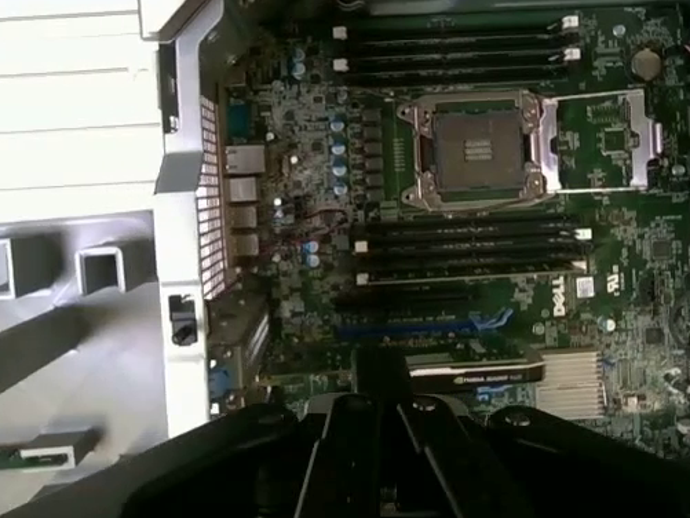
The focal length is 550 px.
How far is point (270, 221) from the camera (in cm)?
35.4
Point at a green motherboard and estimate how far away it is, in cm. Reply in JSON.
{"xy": [468, 200], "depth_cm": 35.8}
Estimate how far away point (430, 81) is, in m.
0.355
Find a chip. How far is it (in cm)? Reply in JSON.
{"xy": [478, 146], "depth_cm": 35.6}
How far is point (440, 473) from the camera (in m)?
0.085
